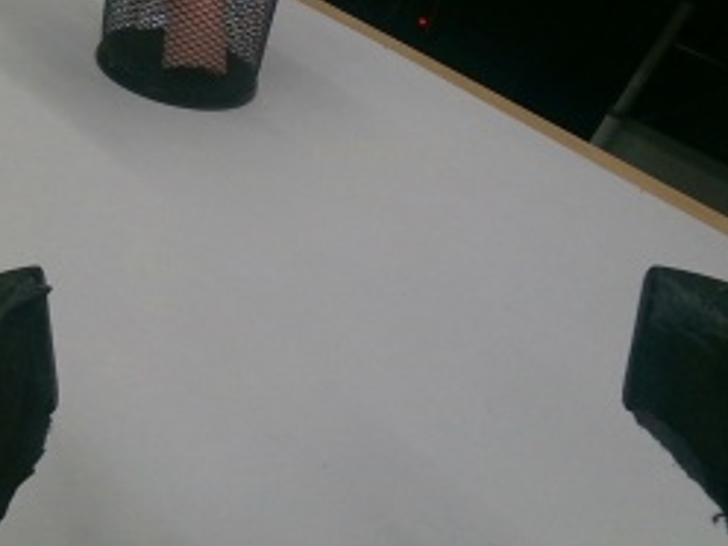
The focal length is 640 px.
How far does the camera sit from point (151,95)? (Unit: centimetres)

About 29 cm.

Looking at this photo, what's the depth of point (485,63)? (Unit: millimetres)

About 1856 mm.

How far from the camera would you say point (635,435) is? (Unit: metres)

About 0.22 m.

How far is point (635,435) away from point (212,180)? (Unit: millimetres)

About 179 mm.

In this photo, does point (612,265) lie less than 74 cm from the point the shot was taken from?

Yes.

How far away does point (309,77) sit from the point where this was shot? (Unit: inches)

About 15 in.

